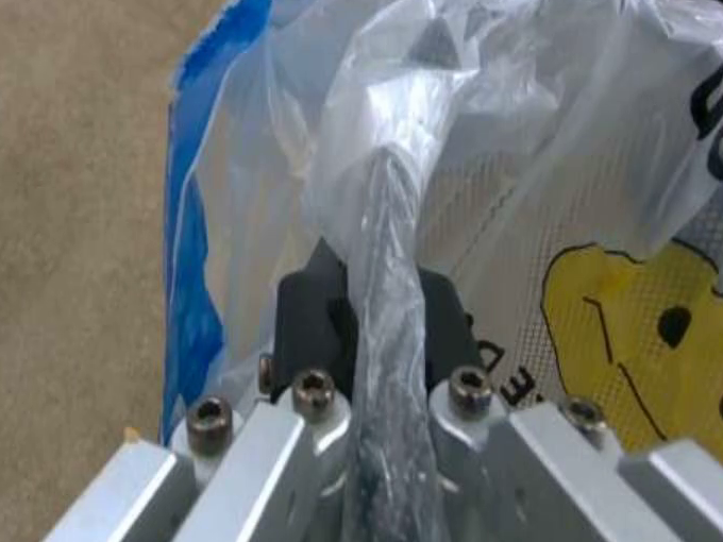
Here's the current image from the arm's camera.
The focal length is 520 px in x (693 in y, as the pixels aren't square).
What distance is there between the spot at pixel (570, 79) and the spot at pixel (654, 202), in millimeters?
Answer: 57 millimeters.
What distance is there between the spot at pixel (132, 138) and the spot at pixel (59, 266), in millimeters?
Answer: 125 millimeters.
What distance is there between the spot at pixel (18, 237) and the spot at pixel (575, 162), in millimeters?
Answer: 429 millimeters.
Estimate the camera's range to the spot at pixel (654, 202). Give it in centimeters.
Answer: 20.4 centimeters.
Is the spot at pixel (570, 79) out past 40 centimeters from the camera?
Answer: No.
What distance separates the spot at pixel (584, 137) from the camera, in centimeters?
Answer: 19.0 centimeters.
